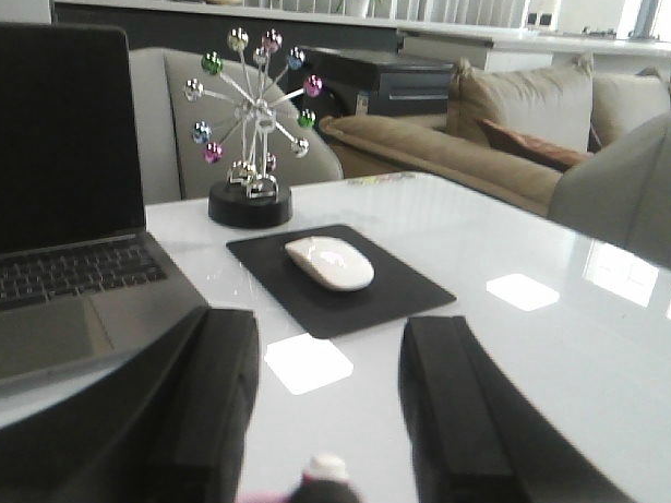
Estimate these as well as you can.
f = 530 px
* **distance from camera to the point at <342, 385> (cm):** 39.5
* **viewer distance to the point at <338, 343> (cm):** 44.3
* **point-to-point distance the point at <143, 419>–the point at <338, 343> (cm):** 37.1
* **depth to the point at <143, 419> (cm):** 7.6
